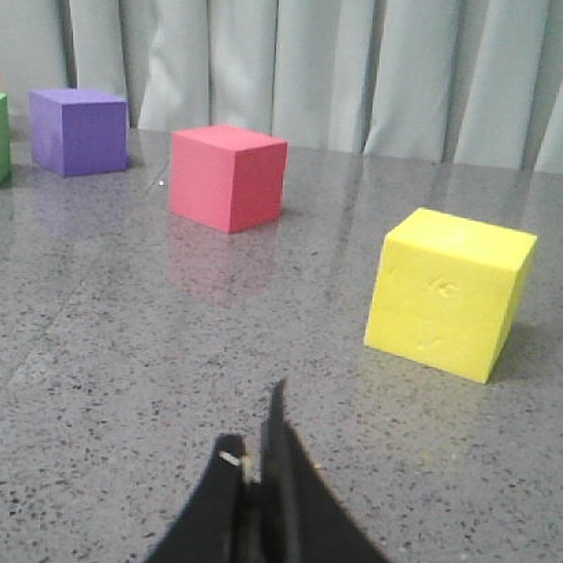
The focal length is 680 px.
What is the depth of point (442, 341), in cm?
32.7
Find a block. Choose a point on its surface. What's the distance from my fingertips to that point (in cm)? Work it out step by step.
Where the fingertips would meet: pixel (263, 483), depth ≈ 11.7 cm
Block: pixel (453, 272), depth ≈ 31.3 cm
Ahead = object depth − fingertip depth = 31.3 − 11.7 = 19.6 cm
Right of the fingertips ≈ 9.2 cm
Down from the fingertips ≈ -4.3 cm
Total distance = √(ahead² + right² + down²) = √(19.6² + 9.2² + (-4.3)²) = 22.1 cm
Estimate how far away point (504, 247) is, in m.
0.324
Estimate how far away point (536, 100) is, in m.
0.723
